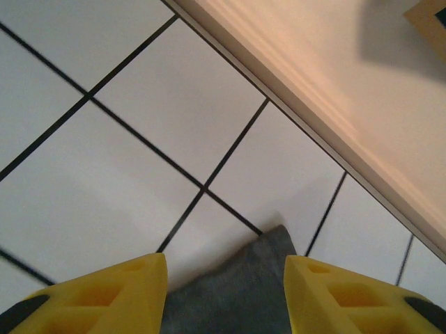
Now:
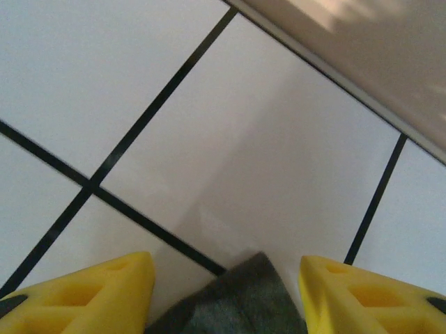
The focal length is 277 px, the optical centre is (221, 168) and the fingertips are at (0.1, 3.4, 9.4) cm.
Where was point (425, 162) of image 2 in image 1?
[356, 187]
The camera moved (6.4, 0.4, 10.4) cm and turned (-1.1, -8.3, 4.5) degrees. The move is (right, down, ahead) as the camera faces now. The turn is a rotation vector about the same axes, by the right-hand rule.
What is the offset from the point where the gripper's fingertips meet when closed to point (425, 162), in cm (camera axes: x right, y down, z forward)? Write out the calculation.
In image 1: (356, 187)
Lens distortion: small, but there's too little parallax to triangulate reliably
Depth ≈ 13.0 cm
Right of the camera = (x - centre x) * depth / focal length = (425 - 221) * 13.0 / 277 = 9.6 cm
Down from the camera = (y - centre y) * depth / focal length = (162 - 168) * 13.0 / 277 = -0.3 cm
Offset = (right, down, depth) - fingertips = (9.6, -0.3, 13.0) - (0.1, 3.4, 9.4) = (9.5, -3.7, 3.6) cm
Between the fingers? no
